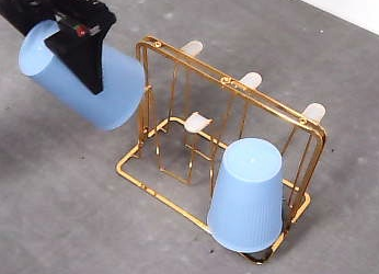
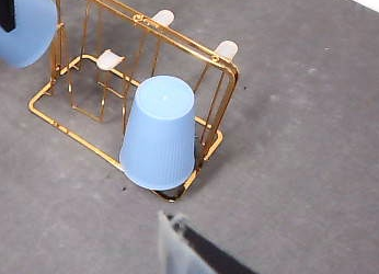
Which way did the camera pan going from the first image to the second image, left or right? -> Right.
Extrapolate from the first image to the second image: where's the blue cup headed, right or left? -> Left.
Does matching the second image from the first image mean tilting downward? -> Yes.
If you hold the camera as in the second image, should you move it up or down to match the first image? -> Up.
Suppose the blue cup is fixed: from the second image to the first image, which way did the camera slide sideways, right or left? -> Left.
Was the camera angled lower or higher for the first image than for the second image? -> Higher.
